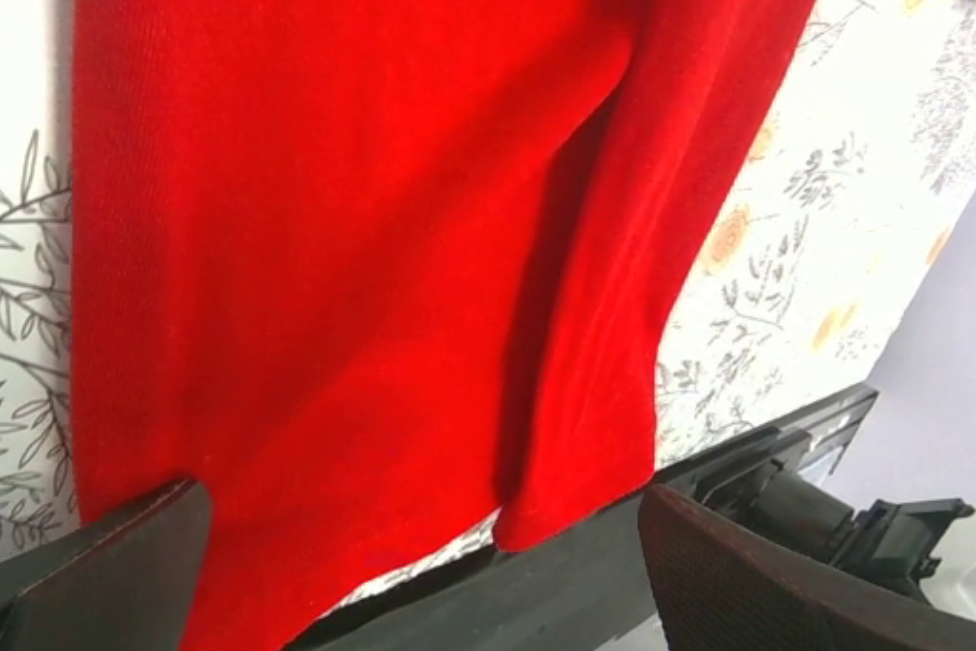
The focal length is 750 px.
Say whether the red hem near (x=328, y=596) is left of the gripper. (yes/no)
yes

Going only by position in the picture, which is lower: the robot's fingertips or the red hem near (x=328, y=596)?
the red hem near (x=328, y=596)

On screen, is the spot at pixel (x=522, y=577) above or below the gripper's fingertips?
below

